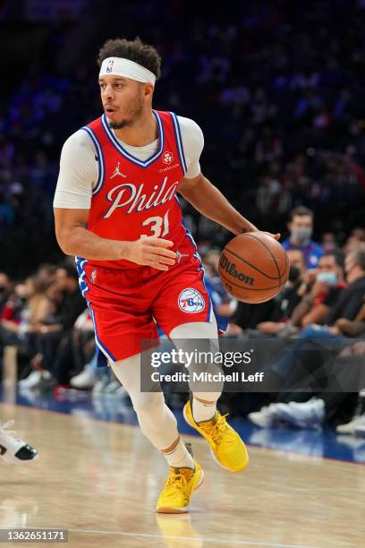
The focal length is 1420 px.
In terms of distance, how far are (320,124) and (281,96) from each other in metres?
2.16

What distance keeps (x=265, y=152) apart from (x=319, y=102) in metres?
1.45

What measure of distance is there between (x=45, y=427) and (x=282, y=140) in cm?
1297

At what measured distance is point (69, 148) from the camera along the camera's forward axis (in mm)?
6389

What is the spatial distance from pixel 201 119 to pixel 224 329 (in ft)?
68.6

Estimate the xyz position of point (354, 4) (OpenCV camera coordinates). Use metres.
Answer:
(3.48, -5.45, 28.73)

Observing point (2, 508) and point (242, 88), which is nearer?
point (2, 508)

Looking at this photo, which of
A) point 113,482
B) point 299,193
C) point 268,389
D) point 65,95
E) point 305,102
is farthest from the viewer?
point 65,95

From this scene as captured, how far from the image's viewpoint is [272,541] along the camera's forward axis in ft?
19.1

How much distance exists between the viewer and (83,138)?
6.46 meters

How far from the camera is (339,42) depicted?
27053 millimetres

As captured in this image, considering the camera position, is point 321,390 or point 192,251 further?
point 321,390

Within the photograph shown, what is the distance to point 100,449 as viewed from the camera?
399 inches

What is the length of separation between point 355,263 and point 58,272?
6.37m

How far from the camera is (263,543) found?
576 centimetres

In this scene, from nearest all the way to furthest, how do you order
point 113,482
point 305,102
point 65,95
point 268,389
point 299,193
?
point 113,482 → point 268,389 → point 299,193 → point 305,102 → point 65,95

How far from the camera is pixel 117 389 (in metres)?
16.0

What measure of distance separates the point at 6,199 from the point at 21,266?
1.89 metres

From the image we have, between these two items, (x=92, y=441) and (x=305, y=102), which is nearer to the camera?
(x=92, y=441)

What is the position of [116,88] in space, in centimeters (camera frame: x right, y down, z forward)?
(-30, -85, 650)

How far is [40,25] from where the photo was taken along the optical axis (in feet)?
121

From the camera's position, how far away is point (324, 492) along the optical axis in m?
7.65

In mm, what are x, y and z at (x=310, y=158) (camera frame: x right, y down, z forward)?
(2045, -1845, 22637)
